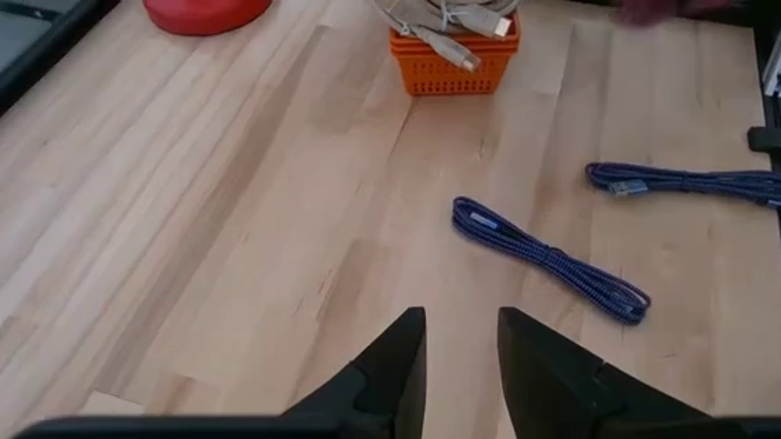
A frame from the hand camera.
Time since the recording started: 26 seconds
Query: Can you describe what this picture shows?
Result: A black two-fingered gripper hovers over a wooden surface with two bundled dark blue cables, an orange basket holding pale cables, and part of a red object at the top edge.
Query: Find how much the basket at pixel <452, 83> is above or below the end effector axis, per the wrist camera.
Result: up: 6.2 cm
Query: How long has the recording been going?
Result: 26 seconds
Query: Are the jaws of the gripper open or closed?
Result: The jaws are open, with a gap between them.
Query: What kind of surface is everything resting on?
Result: A light wooden tabletop
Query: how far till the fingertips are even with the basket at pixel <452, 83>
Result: around 36.3 cm
